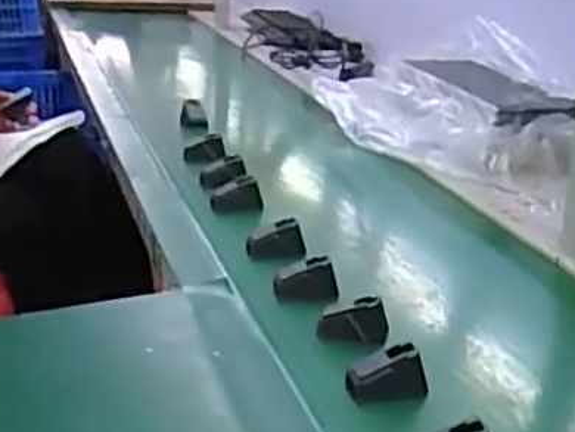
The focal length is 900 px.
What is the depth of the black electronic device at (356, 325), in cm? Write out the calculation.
Edges: (316, 325), (388, 324)
Actual size ≈ 6.9 cm
Apparent size = √((388 − 316)² + (325 − 324)²) = 72 px
Depth = focal length × actual size ÷ apparent size = 900 × 6.9 ÷ 72 = 86.2 cm
